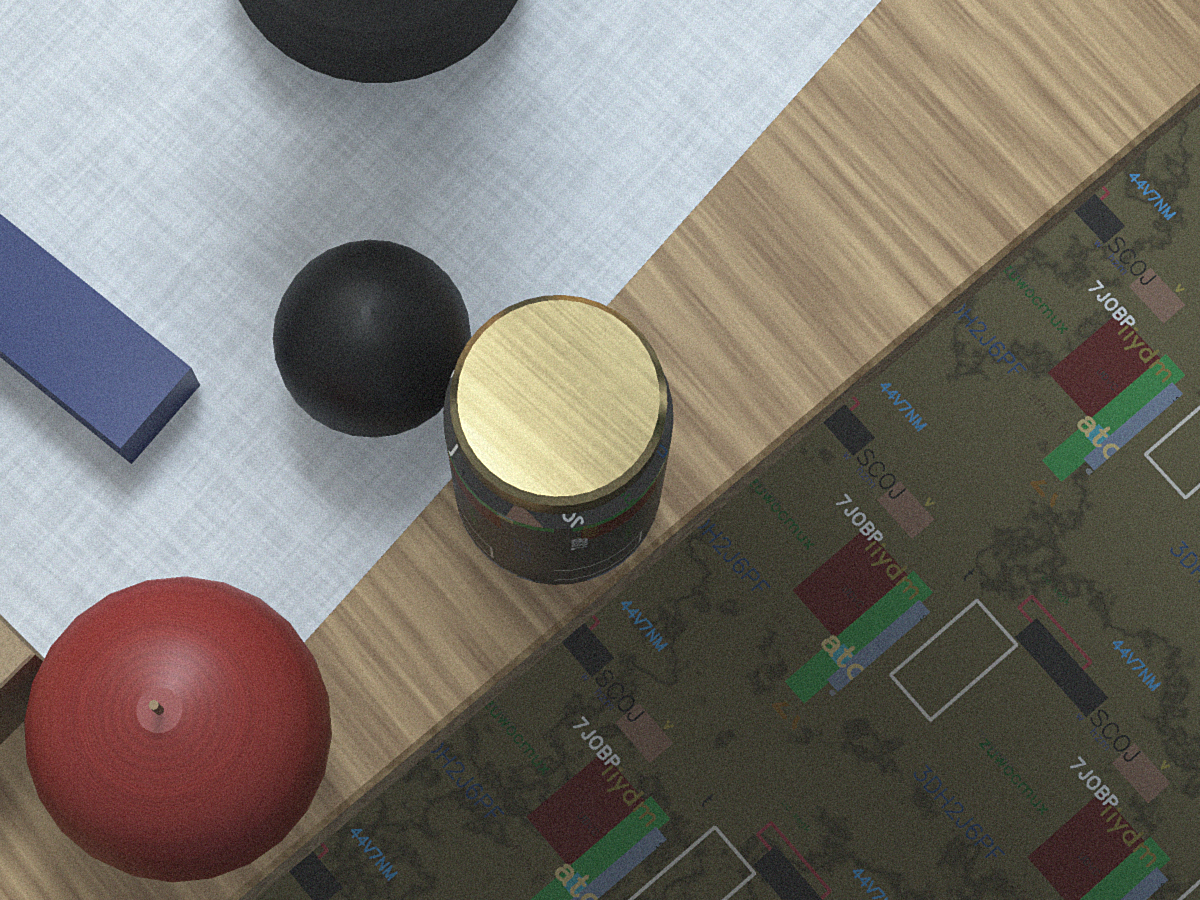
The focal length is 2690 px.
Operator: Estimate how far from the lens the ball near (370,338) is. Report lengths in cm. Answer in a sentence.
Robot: From the look of it, the ball near (370,338) is 74.3 cm from the camera.
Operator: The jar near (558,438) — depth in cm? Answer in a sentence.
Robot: The distance between the camera and the jar near (558,438) comes out to 68.3 cm.
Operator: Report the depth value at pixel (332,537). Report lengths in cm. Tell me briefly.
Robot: The image puts pixel (332,537) at a depth of 78.7 cm.
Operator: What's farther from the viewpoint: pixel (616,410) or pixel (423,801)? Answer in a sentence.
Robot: Of pixel (616,410) and pixel (423,801), the more distant from the viewpoint is pixel (423,801).
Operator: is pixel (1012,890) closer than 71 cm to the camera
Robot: No
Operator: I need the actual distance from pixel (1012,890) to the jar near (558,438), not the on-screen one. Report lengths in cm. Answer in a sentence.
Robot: The 3D distance between pixel (1012,890) and the jar near (558,438) comes to 100.2 cm.
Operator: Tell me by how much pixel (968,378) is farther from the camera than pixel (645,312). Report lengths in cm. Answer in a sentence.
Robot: Along the optical axis, pixel (968,378) is offset behind pixel (645,312) by 88.1 cm.
